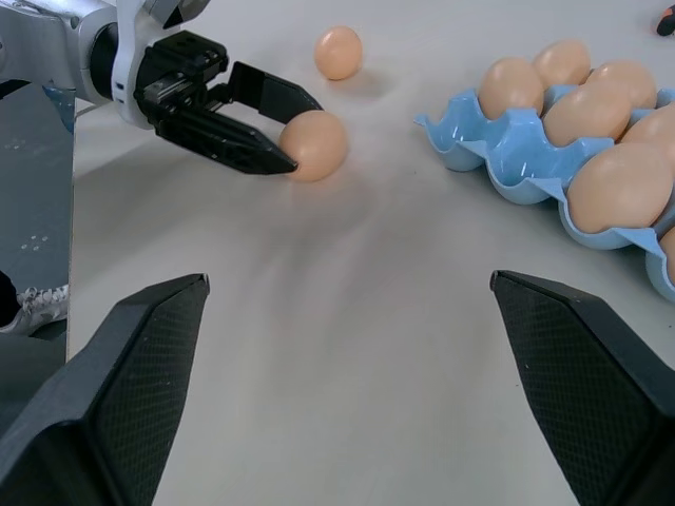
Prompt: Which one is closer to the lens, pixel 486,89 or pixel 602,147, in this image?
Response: It's pixel 602,147.

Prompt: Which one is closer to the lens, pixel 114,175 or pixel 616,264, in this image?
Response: It's pixel 616,264.

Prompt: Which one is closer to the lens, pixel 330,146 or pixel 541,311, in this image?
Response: It's pixel 541,311.

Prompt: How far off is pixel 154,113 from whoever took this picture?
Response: 23.3 centimetres, roughly.

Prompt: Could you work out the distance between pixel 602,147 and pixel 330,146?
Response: 15.1 centimetres or so.

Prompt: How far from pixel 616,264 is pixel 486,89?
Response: About 13.6 centimetres, straight-line.

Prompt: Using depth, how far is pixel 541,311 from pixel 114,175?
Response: Somewhere around 29.4 centimetres.

